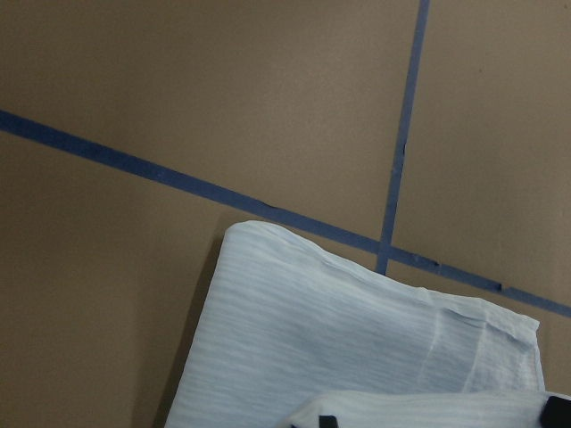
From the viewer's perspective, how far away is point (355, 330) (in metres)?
0.284

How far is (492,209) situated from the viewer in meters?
0.360

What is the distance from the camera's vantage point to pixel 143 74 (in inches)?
9.56

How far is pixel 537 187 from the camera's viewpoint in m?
0.389

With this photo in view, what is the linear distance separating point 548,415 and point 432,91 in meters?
0.253

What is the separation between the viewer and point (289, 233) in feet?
0.875

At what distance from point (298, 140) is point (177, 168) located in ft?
0.276

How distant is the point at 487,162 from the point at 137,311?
0.308m

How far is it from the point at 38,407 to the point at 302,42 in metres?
0.270

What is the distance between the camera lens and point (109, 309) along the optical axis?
8.73 inches

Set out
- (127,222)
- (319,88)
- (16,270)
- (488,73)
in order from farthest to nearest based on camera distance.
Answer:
(488,73) > (319,88) > (127,222) > (16,270)

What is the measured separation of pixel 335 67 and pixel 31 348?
0.257 m

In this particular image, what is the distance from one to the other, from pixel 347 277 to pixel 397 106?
0.141 metres

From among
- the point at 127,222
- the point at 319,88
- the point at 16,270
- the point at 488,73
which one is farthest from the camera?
the point at 488,73

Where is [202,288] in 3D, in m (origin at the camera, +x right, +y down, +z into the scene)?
(-0.049, 0.042, 0.244)

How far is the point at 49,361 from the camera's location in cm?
20.7

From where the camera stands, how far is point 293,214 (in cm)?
27.6

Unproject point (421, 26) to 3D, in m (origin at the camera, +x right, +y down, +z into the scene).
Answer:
(0.114, -0.160, 0.347)

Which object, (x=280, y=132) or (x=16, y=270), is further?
(x=280, y=132)

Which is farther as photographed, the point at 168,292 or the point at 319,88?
the point at 319,88

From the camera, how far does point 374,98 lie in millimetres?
315

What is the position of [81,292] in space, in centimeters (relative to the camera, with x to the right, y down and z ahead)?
(-10.7, 4.0, 21.7)

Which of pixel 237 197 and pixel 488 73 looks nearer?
pixel 237 197
